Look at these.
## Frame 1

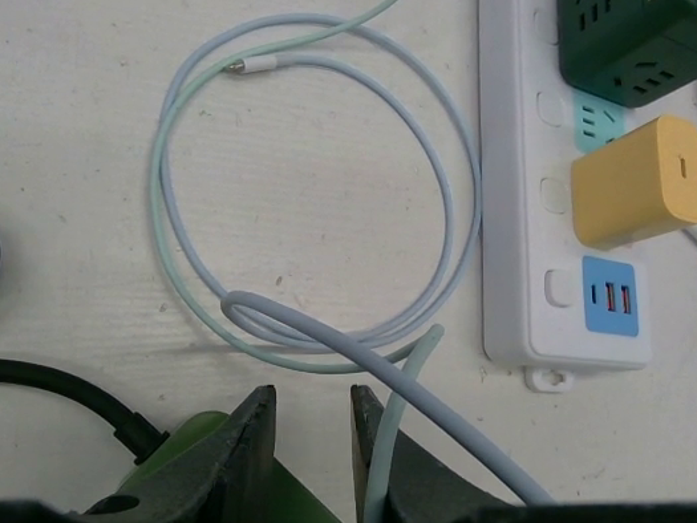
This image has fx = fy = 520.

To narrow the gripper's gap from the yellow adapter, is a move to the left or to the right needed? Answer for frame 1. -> Right
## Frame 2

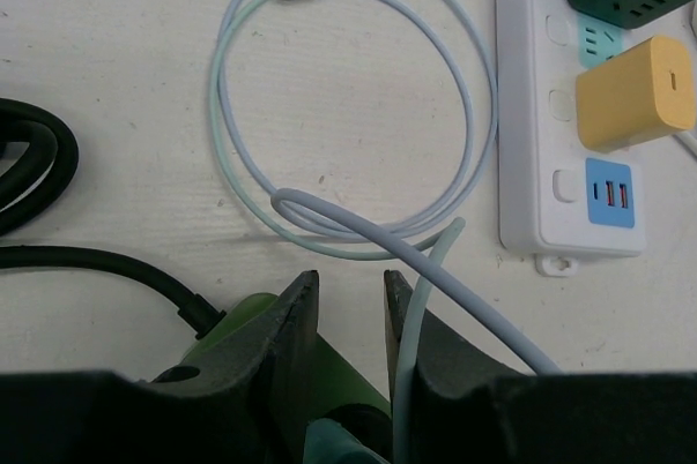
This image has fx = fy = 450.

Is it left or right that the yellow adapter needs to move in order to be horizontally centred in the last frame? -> Left
